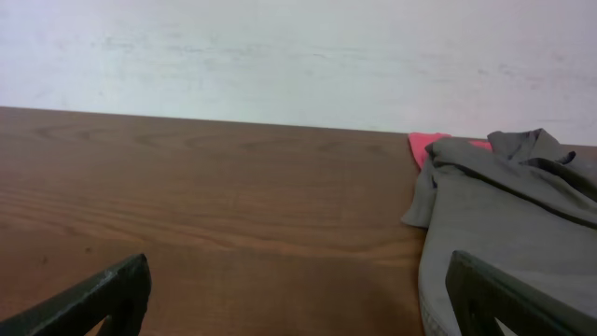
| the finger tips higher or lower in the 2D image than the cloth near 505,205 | lower |
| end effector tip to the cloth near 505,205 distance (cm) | 33 |
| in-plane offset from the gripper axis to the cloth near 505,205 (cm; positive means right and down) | [23, 11] |
